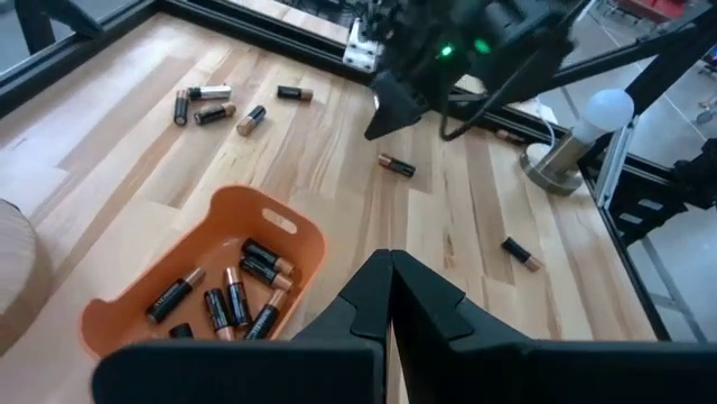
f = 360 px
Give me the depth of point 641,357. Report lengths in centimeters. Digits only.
3.5

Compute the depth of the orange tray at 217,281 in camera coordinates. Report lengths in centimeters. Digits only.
29.5

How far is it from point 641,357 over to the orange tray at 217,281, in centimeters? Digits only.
30.1

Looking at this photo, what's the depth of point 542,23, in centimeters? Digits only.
26.7

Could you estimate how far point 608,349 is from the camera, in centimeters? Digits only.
3.5

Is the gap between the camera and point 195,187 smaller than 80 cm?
yes

